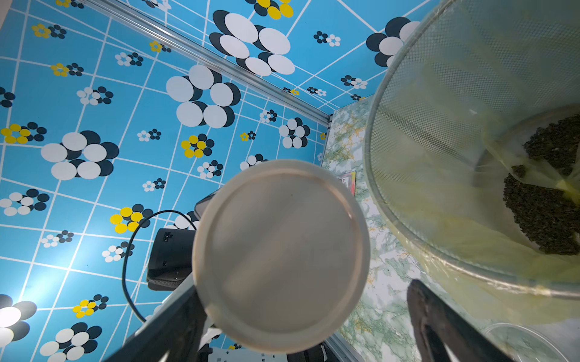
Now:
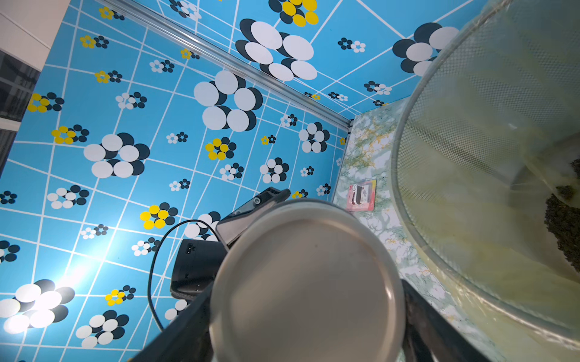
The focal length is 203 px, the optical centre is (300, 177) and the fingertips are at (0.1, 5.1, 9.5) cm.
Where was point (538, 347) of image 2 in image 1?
[490, 297]
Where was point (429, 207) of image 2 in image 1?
[400, 187]
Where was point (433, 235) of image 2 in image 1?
[403, 211]
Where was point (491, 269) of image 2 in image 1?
[453, 236]
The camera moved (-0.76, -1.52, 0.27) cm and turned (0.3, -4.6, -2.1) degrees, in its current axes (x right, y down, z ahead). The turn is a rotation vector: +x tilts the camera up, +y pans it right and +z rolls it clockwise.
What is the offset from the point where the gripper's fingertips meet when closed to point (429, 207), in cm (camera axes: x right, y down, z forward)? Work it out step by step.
In image 1: (400, 187)
Lens distortion: small
Corrected for the turn = (400, 187) rotated by (-0.3, 4.6, 2.1) degrees = (421, 193)
Parallax in y = 193 - 207 = -14 px
Pixels from centre = 193 - 177 = 16 px
Depth = (focal length * move down - pixels from centre * move ahead) / parallax = (203 * (-1.52) - 16 * 0.27) / (-14) = (-308.56 - 4.32) / (-14) = -312.88 / (-14) = 22.3 cm
Right of the camera ≈ 14.0 cm
Down from the camera ≈ 3.2 cm
Offset = (right, down, depth) - fingertips = (14.0, 3.2, 22.3) - (0.1, 5.1, 9.5) = (13.9, -1.9, 12.8) cm
Between the fingers? no
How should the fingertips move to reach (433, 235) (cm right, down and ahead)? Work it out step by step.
In image 1: (403, 211)
Lens distortion: small
Corrected for the turn = (403, 211) rotated by (-0.3, 4.6, 2.1) degrees = (423, 218)
Parallax in y = 218 - 235 = -17 px
Pixels from centre = 218 - 177 = 41 px
Depth = (focal length * move down - pixels from centre * move ahead) / parallax = (203 * (-1.52) - 41 * 0.27) / (-17) = (-308.56 - 11.07) / (-17) = -319.63 / (-17) = 18.8 cm
Right of the camera ≈ 12.2 cm
Down from the camera ≈ 5.1 cm
Offset = (right, down, depth) - fingertips = (12.2, 5.1, 18.8) - (0.1, 5.1, 9.5) = (12.1, 0.0, 9.3) cm
Between the fingers? no
